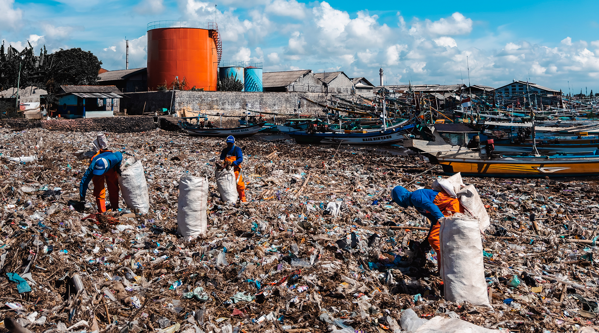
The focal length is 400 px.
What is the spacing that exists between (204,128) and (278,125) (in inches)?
189

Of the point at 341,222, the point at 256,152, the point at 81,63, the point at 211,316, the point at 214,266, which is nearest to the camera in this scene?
the point at 211,316

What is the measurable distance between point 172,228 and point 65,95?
971 inches

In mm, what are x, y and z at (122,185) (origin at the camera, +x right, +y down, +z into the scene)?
(-2719, 288, 6156)

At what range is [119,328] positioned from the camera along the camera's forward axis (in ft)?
11.3

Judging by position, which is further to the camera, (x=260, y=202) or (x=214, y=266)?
(x=260, y=202)

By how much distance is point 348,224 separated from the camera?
651cm

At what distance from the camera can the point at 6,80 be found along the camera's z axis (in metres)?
27.7

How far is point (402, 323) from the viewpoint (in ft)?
11.4

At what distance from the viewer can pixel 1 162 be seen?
33.9 feet

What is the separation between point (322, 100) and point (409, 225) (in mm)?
35260

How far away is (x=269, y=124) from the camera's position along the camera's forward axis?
83.9ft

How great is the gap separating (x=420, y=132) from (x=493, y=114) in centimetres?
1213

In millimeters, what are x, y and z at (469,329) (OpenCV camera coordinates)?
(1274, 1217, 3004)

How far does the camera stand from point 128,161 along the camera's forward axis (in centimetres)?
632

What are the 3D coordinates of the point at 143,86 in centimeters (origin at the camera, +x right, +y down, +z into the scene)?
(-1439, -742, 3703)

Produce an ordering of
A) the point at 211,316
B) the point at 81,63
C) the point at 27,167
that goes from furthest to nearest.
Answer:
the point at 81,63 → the point at 27,167 → the point at 211,316

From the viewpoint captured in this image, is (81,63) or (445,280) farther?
(81,63)

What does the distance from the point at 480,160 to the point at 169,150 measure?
38.1 ft

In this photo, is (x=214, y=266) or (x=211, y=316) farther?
(x=214, y=266)

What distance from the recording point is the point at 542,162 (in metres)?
12.1

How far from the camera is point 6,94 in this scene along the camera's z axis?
85.1ft

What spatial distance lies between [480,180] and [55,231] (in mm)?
11094
